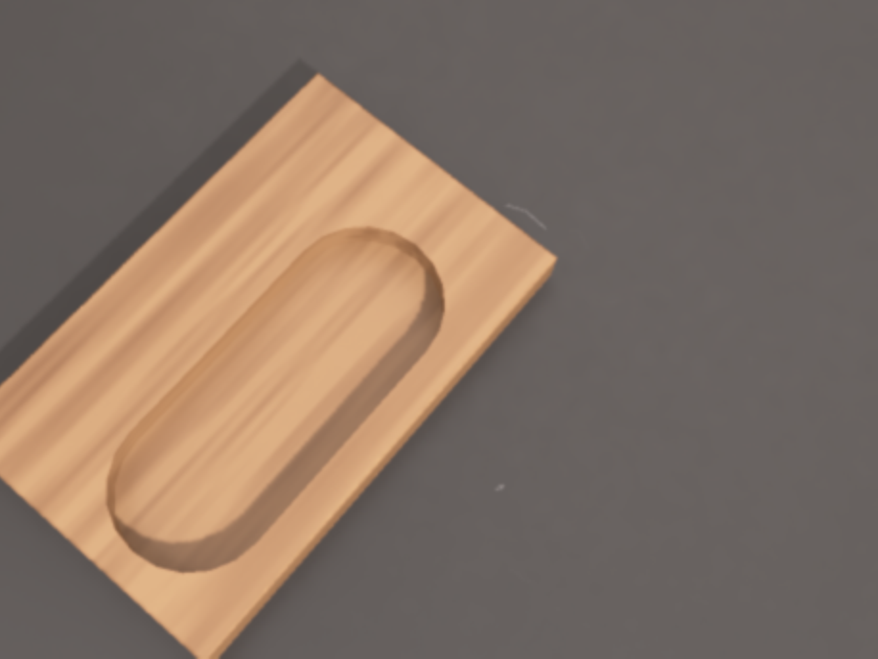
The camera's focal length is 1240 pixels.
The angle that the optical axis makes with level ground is 71°.
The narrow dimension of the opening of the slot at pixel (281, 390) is 3.5 centimetres.
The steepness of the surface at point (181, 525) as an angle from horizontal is 0°.
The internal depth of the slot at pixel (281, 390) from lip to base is 0.8 centimetres.
